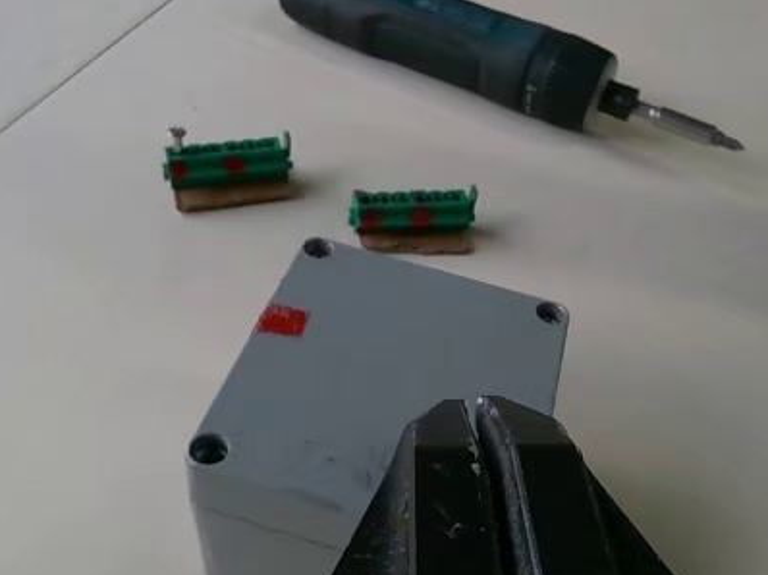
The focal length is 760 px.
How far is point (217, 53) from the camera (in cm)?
35.2
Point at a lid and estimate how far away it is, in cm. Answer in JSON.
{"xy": [398, 359], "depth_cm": 17.5}
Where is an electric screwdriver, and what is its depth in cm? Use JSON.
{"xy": [456, 31], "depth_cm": 34.4}
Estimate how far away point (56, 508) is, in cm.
19.1
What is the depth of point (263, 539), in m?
0.162
